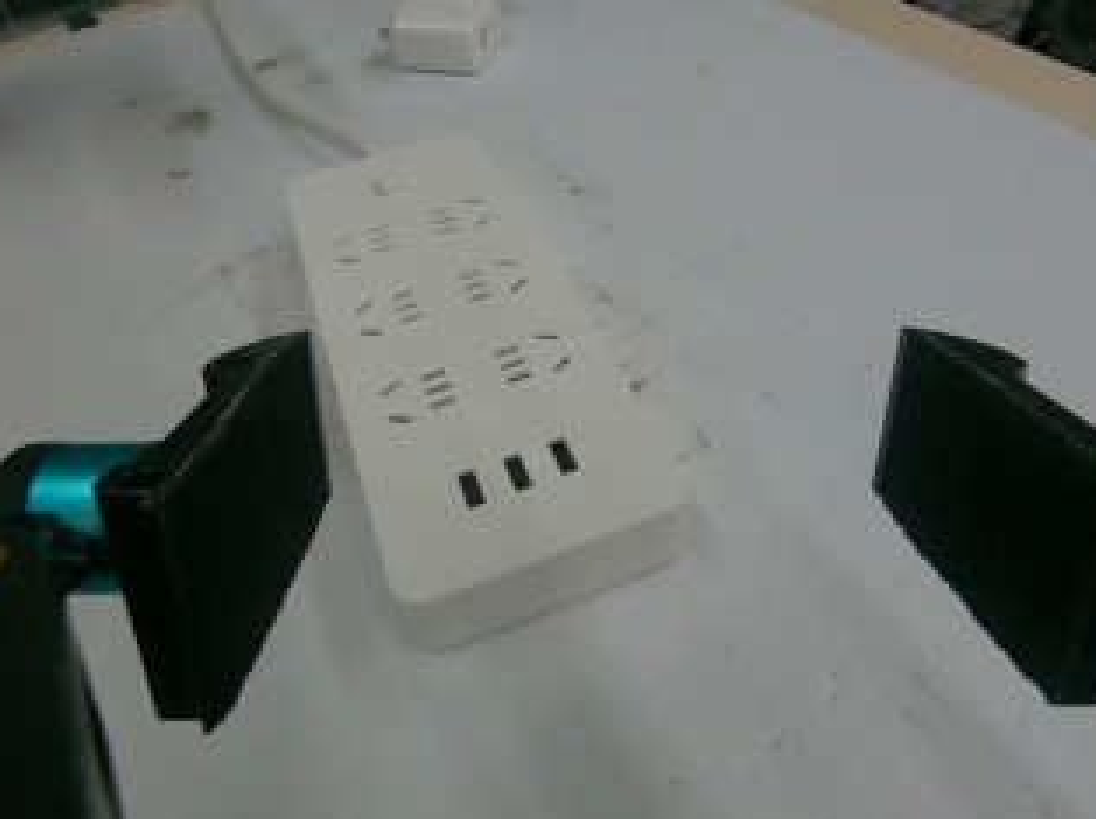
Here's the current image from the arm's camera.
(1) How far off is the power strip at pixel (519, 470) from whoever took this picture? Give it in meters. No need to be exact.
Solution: about 0.22 m
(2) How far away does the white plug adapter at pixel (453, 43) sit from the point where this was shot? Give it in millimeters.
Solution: about 420 mm
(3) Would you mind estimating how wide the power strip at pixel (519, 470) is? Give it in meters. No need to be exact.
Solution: about 0.08 m
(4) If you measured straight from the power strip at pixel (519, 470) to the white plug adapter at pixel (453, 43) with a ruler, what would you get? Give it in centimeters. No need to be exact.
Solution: about 30 cm
